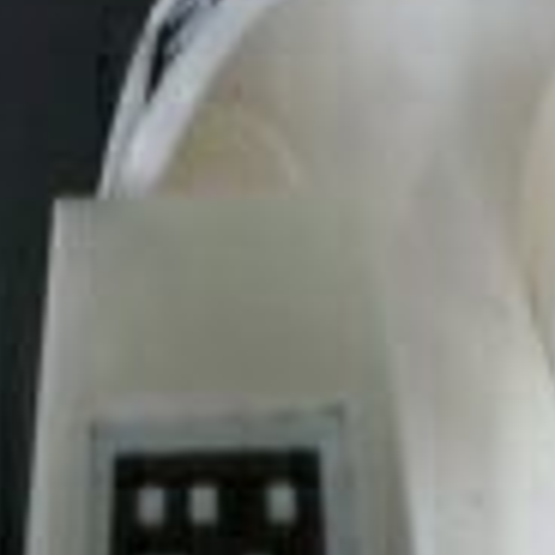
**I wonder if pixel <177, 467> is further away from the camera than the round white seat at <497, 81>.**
no

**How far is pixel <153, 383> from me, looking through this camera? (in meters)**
about 0.09 m

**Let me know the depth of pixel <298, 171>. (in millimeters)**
about 136 mm

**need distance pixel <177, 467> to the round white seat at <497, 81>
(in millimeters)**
about 67 mm

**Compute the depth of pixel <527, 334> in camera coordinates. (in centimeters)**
about 14 cm

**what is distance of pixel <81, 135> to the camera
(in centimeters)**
about 14 cm

